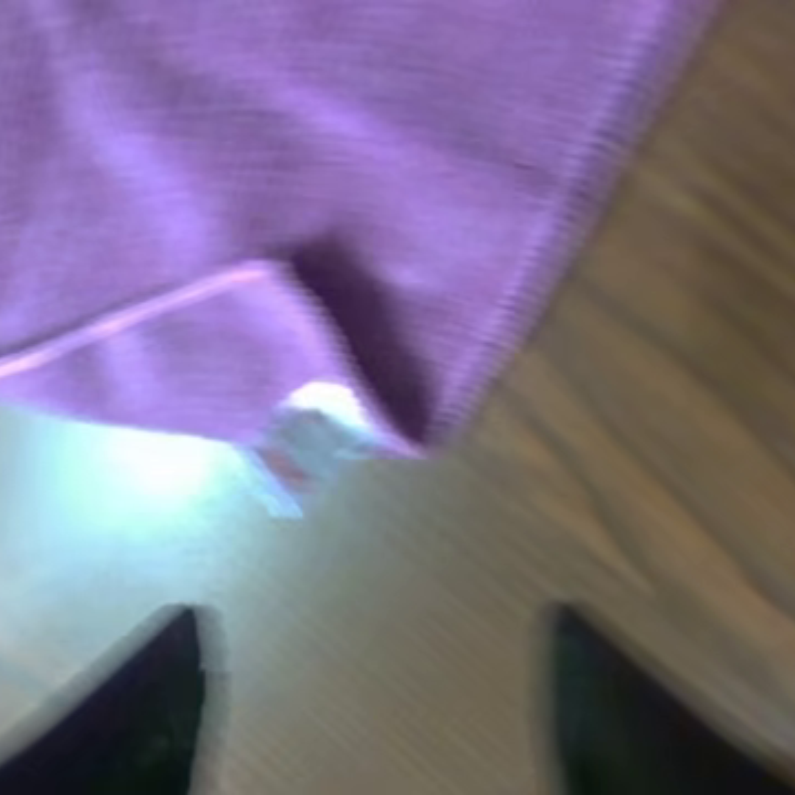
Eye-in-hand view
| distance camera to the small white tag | 20.7 cm |
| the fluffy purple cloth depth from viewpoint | 20.0 cm |
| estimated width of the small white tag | 2.5 cm |
